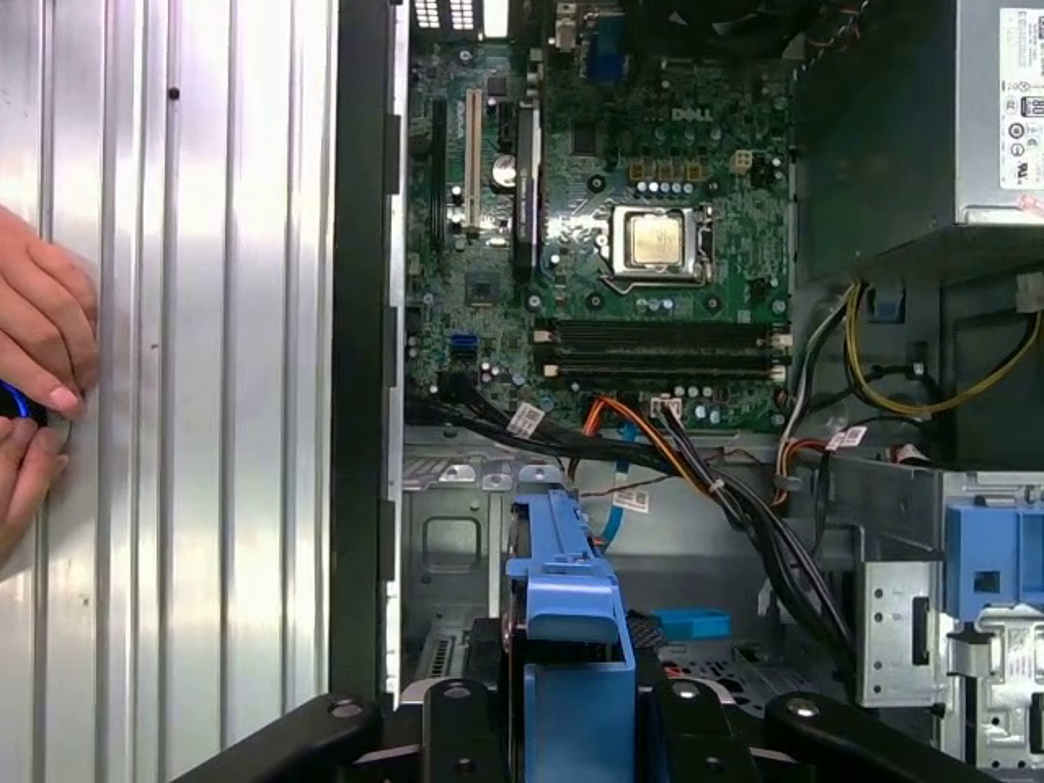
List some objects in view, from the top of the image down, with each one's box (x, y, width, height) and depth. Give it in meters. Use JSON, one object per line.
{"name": "green motherboard", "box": [406, 41, 385, 391], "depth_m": 0.411}
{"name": "computer processor", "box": [604, 206, 109, 86], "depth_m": 0.409}
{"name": "yellow cable", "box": [845, 285, 199, 131], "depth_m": 0.357}
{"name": "blue plastic latch", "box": [868, 285, 37, 40], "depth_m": 0.427}
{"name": "black cable bundle", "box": [807, 365, 136, 48], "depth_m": 0.422}
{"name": "black cable bundle", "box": [406, 375, 269, 100], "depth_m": 0.367}
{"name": "black cable bundle", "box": [661, 409, 194, 266], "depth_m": 0.327}
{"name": "blue plastic latch", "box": [507, 489, 129, 294], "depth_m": 0.124}
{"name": "blue plastic latch", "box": [944, 504, 100, 118], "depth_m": 0.260}
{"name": "blue plastic latch", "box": [652, 608, 79, 35], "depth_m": 0.250}

